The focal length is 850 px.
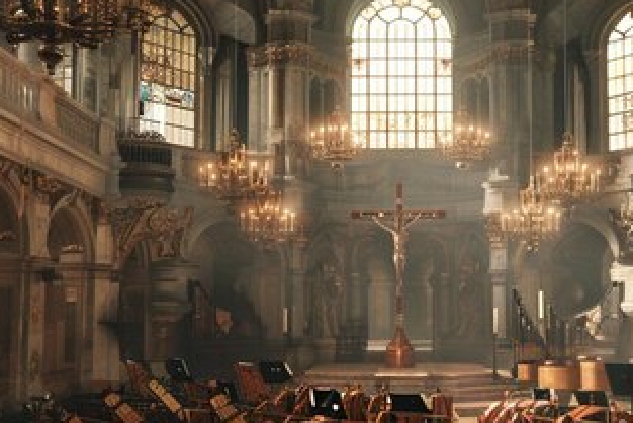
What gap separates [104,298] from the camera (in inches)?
769

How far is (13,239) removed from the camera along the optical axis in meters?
16.1

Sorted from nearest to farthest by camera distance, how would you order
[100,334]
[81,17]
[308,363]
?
[81,17] < [100,334] < [308,363]

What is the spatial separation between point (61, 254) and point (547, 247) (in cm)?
1281

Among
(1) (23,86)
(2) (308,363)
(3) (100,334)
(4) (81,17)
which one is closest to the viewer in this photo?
(4) (81,17)

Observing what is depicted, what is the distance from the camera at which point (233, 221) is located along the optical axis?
79.9 ft

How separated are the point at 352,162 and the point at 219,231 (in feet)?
14.6

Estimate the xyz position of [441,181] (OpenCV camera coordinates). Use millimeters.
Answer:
(3779, -910, 25258)

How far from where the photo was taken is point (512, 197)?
77.0ft

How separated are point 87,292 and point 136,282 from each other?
3.47 meters

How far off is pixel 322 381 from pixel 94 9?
43.0 feet

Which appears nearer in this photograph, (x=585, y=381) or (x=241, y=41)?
(x=585, y=381)

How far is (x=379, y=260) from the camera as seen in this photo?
25802 mm

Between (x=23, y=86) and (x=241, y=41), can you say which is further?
(x=241, y=41)

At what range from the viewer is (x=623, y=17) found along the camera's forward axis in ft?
76.9

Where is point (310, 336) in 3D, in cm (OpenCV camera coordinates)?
(-16, 359, 2421)

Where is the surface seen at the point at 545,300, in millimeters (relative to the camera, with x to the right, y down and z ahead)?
(6212, 2418, 22487)

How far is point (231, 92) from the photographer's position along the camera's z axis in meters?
25.8

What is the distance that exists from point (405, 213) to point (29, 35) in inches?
523

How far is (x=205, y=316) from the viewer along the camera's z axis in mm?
23348

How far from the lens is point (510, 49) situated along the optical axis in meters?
24.2

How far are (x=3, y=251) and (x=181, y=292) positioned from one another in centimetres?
667
